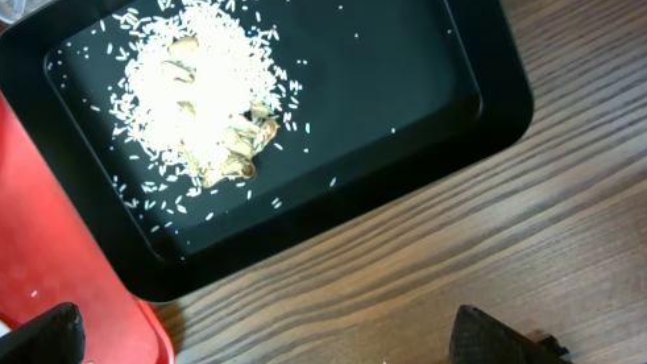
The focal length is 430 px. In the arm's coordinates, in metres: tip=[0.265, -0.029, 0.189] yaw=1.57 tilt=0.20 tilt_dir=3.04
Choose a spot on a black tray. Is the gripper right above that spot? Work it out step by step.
Black tray: at (418, 104)
Where the gripper would land: (261, 154)
Offset right in the image ≈ 0.102 m
Offset up in the image ≈ 0.033 m
Image right, in the arm's axes = (cos(yaw), sin(yaw)) = (cos(1.57), sin(1.57)) = (0.001, 1.000)
Image up, in the arm's axes = (-sin(yaw), cos(yaw)) = (-1.000, 0.001)
Move = offset right * image right + offset up * image up = 0.102 * (0.001, 1.000) + 0.033 * (-1.000, 0.001) = (-0.033, 0.102) m
Goal = tip + move = (0.265, -0.029) + (-0.033, 0.102) = (0.232, 0.073) m
Length of the move = sqrt((-0.033)^2 + 0.102^2) = 0.107 m
Lined up (within 0.02 m)? 0.107 >= 0.02, so no
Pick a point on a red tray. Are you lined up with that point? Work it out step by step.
Red tray: at (4, 255)
Where the gripper would land: (261, 154)
Offset right in the image ≈ -0.184 m
Offset up in the image ≈ -0.075 m
Image right, in the arm's axes = (cos(yaw), sin(yaw)) = (cos(1.57), sin(1.57)) = (0.001, 1.000)
Image up, in the arm's axes = (-sin(yaw), cos(yaw)) = (-1.000, 0.001)
Move = offset right * image right + offset up * image up = -0.184 * (0.001, 1.000) + (-0.075) * (-1.000, 0.001) = (0.075, -0.184) m
Goal = tip + move = (0.265, -0.029) + (0.075, -0.184) = (0.340, -0.213) m
Length of the move = sqrt(0.075^2 + (-0.184)^2) = 0.199 m
Lined up (within 0.02 m)? 0.199 >= 0.02, so no
